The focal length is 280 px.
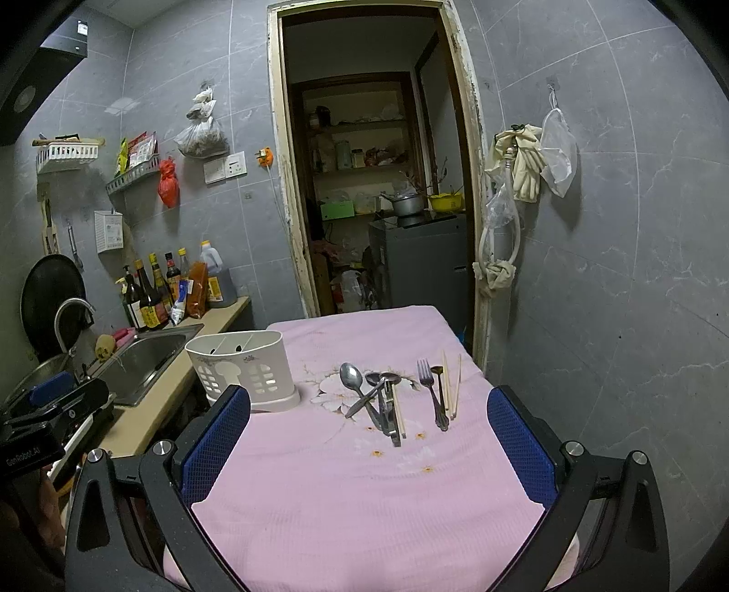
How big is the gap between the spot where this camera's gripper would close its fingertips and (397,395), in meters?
0.338

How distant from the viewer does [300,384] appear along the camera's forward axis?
0.504m

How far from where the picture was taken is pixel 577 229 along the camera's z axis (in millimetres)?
601

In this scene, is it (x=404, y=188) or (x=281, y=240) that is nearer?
(x=281, y=240)

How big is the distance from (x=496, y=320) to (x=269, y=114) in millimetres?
1228

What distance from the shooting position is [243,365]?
399mm

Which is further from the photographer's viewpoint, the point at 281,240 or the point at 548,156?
the point at 281,240

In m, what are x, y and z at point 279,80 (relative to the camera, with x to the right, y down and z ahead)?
(-0.317, -0.821, 0.729)

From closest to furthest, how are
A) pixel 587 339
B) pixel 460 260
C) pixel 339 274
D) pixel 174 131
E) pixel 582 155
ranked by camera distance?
pixel 582 155 < pixel 587 339 < pixel 174 131 < pixel 460 260 < pixel 339 274

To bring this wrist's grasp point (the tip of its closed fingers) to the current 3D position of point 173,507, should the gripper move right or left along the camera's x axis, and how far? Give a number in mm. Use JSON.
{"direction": "left", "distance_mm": 46}

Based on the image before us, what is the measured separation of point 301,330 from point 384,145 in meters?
1.940

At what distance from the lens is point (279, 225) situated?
0.939 metres

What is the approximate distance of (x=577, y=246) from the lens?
24.32 inches

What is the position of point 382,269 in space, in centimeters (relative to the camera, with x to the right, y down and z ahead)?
(8.7, -21.7, 157.8)

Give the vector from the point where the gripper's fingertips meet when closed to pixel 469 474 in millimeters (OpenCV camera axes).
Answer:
(124, 167, 152)

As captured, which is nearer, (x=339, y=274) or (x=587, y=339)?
(x=587, y=339)

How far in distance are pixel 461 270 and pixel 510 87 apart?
98.3 cm

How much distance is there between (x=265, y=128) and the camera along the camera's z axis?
0.795m

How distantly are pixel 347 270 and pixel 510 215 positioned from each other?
56.40 inches

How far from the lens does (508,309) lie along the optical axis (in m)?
1.105

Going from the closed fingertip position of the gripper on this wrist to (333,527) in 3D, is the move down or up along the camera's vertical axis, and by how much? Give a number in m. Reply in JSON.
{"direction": "down", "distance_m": 0.205}

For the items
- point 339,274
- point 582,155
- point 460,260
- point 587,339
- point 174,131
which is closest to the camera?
point 582,155

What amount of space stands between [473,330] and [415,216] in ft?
2.435

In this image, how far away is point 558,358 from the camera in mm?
770

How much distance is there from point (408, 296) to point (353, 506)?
125.1cm

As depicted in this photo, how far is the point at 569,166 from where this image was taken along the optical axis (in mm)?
498

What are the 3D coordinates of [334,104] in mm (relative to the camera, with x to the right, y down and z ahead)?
(-262, -1668, 1844)
